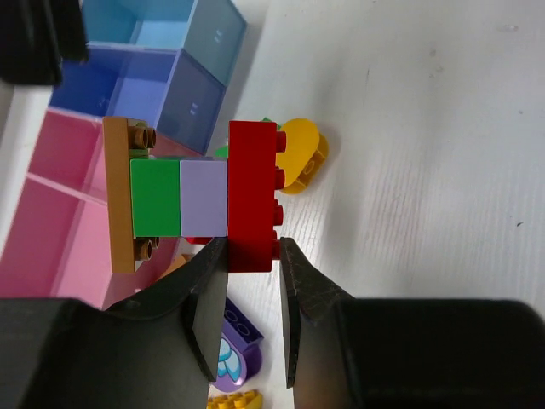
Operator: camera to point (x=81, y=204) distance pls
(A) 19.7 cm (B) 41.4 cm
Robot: B
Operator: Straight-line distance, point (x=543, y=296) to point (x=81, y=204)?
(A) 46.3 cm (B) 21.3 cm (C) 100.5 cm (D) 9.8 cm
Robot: A
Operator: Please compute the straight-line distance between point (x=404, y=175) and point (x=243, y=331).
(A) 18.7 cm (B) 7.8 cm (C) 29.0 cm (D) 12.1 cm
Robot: A
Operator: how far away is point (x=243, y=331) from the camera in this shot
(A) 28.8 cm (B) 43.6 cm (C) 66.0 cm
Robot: A
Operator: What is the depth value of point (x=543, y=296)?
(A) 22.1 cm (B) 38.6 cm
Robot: A
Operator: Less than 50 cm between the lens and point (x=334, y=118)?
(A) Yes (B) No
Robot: A
